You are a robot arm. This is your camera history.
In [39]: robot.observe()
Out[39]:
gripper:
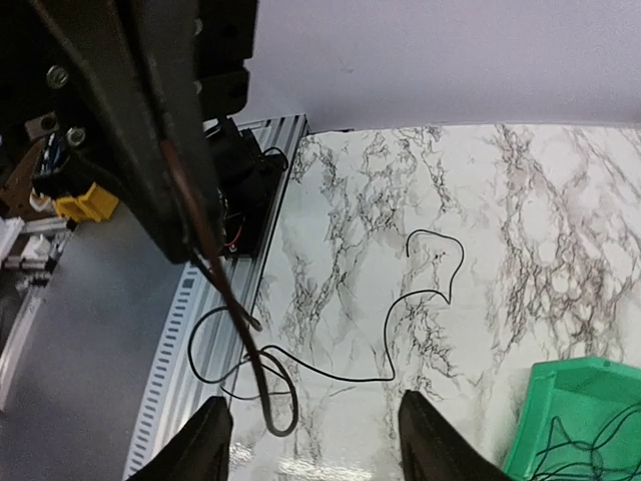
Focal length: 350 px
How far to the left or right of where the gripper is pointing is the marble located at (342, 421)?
Looks like 2.9 cm right.
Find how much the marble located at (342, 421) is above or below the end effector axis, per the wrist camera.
Should be 20.8 cm down.
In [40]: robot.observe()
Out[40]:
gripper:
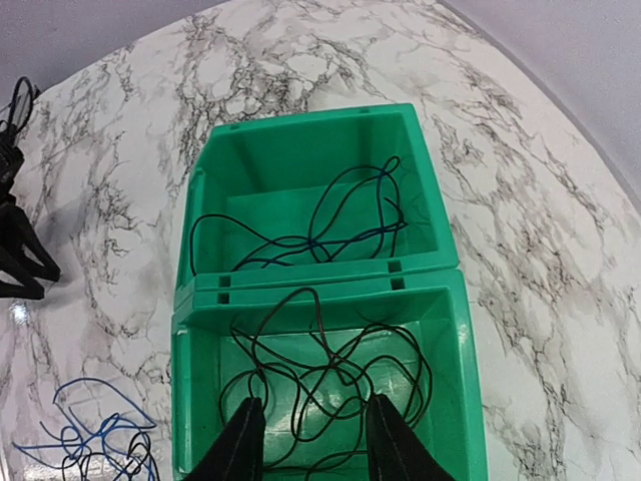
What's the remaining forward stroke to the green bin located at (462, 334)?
That'd be 5.4 cm.
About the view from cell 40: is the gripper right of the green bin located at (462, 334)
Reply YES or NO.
NO
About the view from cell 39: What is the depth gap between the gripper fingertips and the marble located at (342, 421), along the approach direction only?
About 13.5 cm along the axis.
